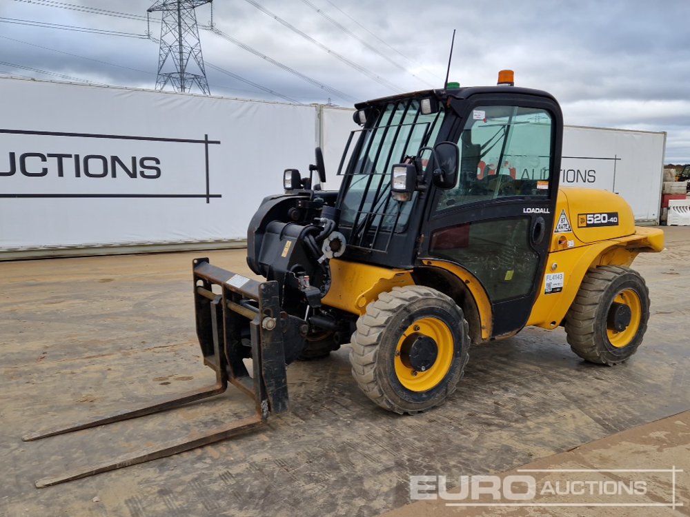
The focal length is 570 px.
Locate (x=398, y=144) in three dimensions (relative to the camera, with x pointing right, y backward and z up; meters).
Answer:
(0.40, -4.35, 0.86)

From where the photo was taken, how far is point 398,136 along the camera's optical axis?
436 centimetres

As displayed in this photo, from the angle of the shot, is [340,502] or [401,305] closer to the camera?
[340,502]

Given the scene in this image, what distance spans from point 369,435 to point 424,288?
3.43 feet

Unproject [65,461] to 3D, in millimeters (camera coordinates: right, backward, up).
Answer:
(-1615, -3326, -1176)

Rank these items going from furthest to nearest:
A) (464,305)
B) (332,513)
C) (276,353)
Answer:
(464,305) > (276,353) > (332,513)

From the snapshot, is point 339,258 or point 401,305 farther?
point 339,258

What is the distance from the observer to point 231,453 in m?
3.42

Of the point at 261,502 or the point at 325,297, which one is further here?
the point at 325,297

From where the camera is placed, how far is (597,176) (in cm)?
1752

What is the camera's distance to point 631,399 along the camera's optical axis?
14.2ft

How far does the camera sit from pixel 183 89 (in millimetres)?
28781

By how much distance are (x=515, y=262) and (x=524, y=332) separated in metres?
2.06

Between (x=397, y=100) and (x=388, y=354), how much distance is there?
193cm

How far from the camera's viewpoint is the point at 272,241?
443 cm

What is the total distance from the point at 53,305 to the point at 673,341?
23.6 feet

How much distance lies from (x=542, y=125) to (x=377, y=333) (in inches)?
84.5

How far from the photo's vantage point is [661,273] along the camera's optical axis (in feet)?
33.4

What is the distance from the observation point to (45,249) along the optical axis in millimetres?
10758

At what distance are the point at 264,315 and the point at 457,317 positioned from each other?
1372 millimetres

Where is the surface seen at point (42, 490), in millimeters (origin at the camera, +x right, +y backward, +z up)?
(-1585, -3010, -1216)

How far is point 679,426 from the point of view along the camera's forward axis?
3824 millimetres

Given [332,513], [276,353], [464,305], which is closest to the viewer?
[332,513]
